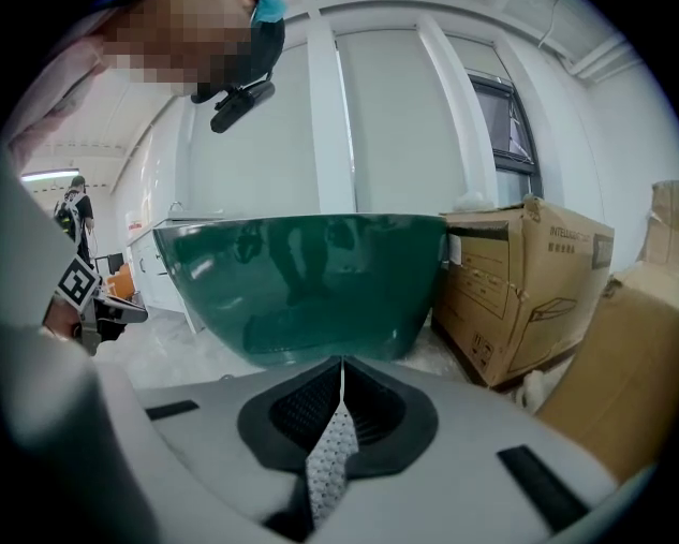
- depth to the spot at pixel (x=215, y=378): 50.6cm
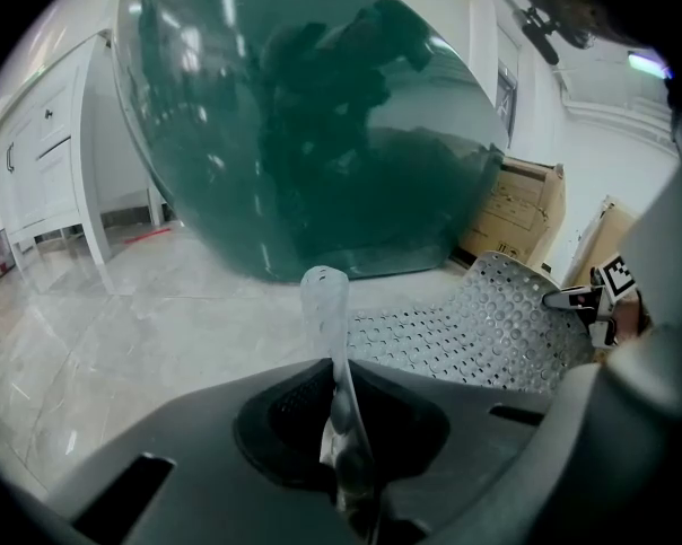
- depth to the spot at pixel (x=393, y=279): 47.8cm
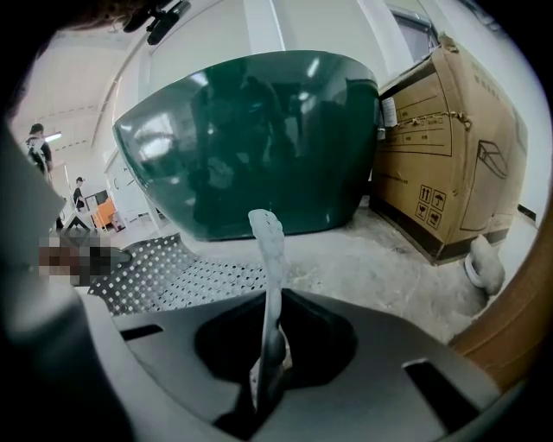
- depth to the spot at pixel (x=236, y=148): 29.2cm
